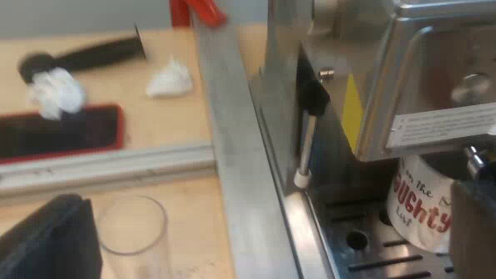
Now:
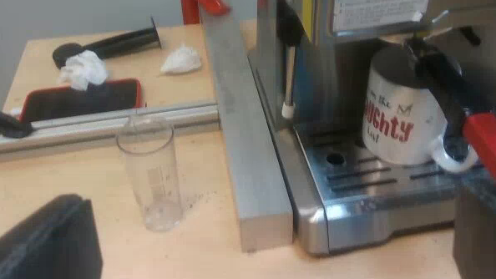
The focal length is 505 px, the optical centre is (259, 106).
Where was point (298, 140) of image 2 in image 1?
[312, 211]
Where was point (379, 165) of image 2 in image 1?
[409, 253]
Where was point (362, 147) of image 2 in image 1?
[388, 225]
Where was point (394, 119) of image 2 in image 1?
[434, 209]
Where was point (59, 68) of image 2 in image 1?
[26, 83]
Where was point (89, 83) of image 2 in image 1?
[62, 111]
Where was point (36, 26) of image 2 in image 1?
[1, 14]
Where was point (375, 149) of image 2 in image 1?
[404, 233]
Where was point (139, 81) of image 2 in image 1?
[121, 107]
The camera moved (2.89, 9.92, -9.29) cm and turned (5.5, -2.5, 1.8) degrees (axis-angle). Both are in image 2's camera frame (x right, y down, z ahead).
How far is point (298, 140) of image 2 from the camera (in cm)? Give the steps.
In image 1: (312, 211)
Lens distortion: small
Corrected for the turn = (312, 211) rotated by (-5.5, 2.5, -1.8) degrees = (340, 261)
Shift in y = 261 − 140 = 121 px
Pixels from centre = 261 − 106 = 155 px
Depth = (focal length × move down − pixels from centre × move ahead) / shift = (505 × 9.92 − 155 × (-9.29)) / 121 = (5009.6 − (-1439.95)) / 121 = 6449.55 / 121 = 53.3 cm
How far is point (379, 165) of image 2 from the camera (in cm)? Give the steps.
In image 1: (409, 253)
Lens distortion: small
Corrected for the turn = (409, 253) rotated by (-5.5, 2.5, -1.8) degrees = (444, 304)
Shift in y = 304 − 165 = 139 px
Pixels from centre = 304 − 106 = 198 px
Depth = (focal length × move down − pixels from centre × move ahead) / shift = (505 × 9.92 − 198 × (-9.29)) / 139 = (5009.6 − (-1839.42)) / 139 = 6849.02 / 139 = 49.3 cm
